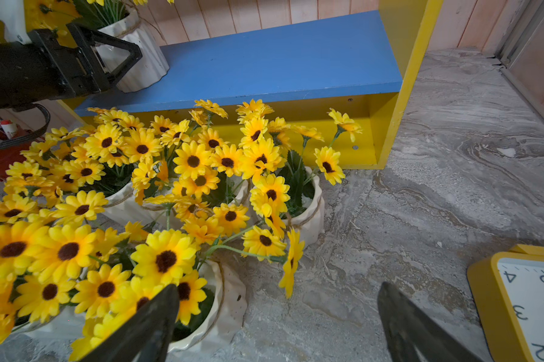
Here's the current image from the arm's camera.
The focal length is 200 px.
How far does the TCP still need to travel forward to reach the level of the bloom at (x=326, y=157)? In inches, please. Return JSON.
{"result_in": 5.2}
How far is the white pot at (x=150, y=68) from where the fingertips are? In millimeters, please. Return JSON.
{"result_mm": 389}
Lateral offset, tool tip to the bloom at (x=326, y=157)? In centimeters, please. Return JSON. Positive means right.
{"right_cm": 4.6}
